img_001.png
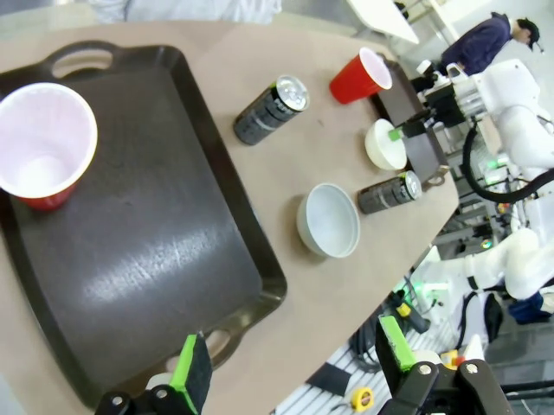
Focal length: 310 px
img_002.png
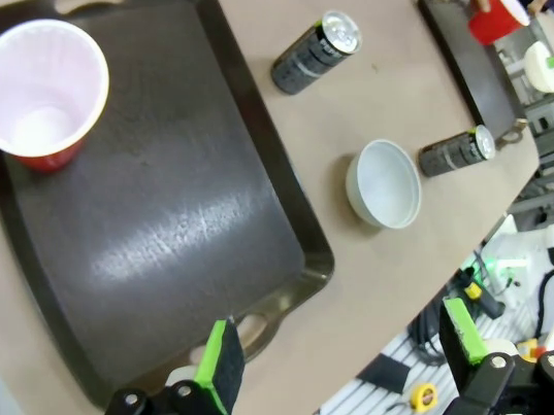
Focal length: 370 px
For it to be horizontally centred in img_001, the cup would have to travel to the left.
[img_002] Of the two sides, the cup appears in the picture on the left.
